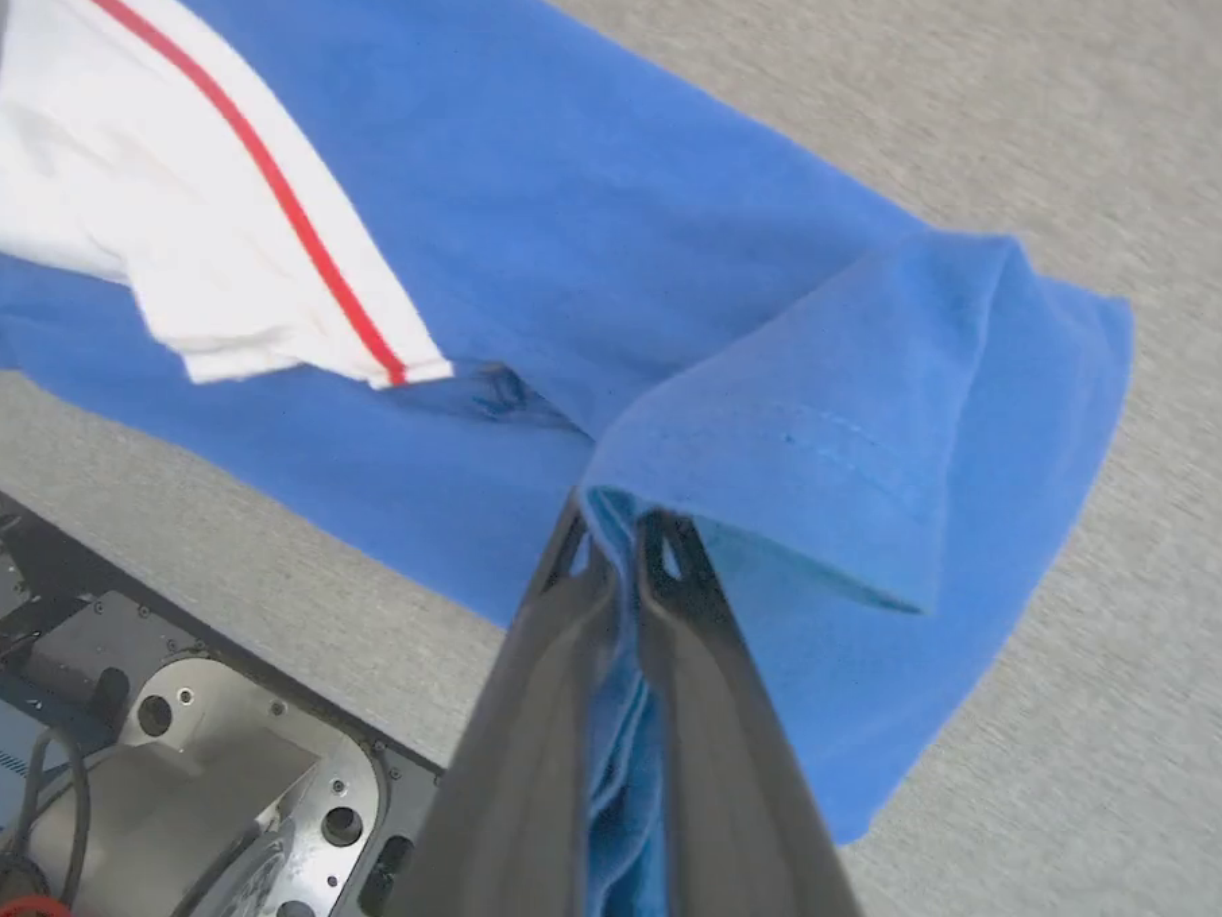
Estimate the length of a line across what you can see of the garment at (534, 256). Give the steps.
True size ≈ 15.5 cm
Edges: (376, 557), (638, 61)
Size in pixels = √((638 − 376)² + (557 − 61)²) = 561 px
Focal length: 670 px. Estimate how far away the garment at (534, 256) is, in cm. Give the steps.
Distance = focal length × true size / size in pixels = 670 × 15.5 / 561 = 18.5 cm
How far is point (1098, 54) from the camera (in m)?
0.163
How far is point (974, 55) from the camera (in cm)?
16.5
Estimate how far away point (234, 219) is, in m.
0.176
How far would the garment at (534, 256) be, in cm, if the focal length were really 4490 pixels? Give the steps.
Distance = focal length × true size / size in pixels = 4490 × 15.5 / 561 = 124.1 cm
